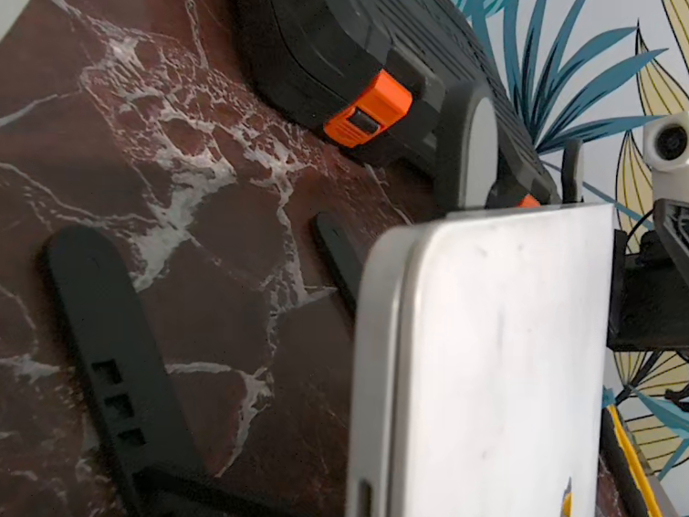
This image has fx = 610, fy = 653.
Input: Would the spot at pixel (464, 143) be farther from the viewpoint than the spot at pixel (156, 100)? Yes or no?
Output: no
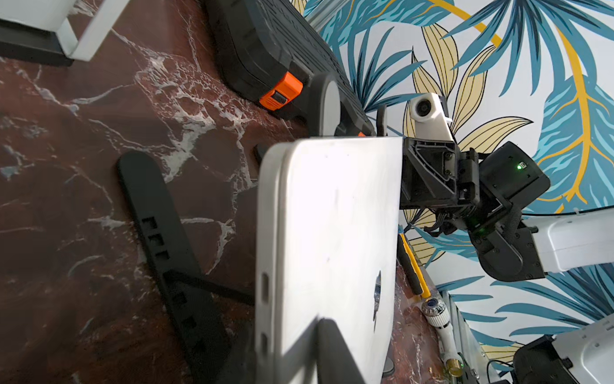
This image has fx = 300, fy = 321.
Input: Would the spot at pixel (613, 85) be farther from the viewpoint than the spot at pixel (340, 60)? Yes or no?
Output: no
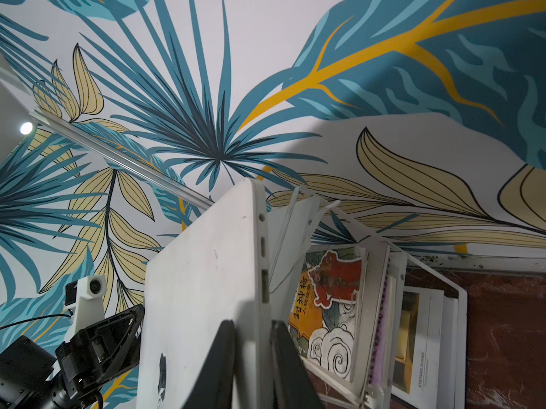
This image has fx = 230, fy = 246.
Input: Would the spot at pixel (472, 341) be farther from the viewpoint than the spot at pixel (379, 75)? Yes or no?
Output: yes
